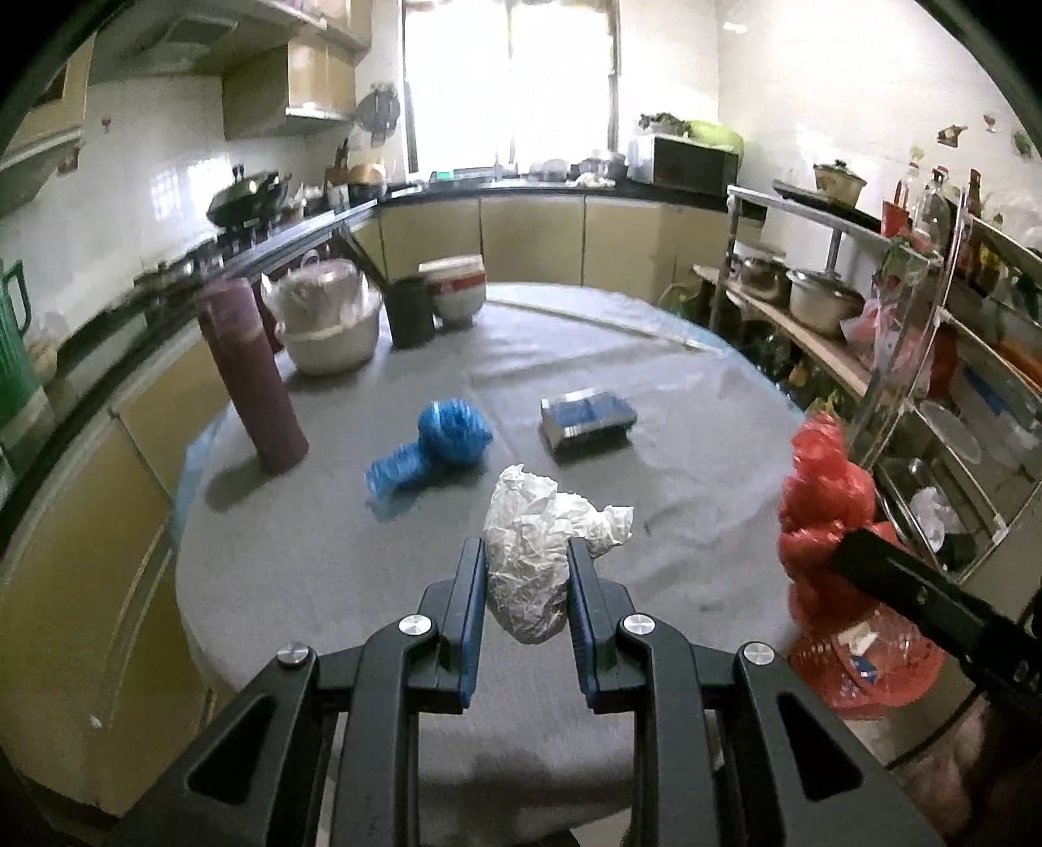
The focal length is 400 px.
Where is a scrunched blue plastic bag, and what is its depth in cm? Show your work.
Pixel: (454, 430)
Edge pixels: (370, 466), (483, 420)
Apparent size = √((483 - 370)² + (466 - 420)²) = 122 px
Physical size ≈ 11.9 cm
Depth = focal length · physical size / apparent size = 400 · 11.9 / 122 = 39.0 cm
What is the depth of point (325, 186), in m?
1.435
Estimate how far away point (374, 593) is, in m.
0.298
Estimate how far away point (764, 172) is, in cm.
120.4
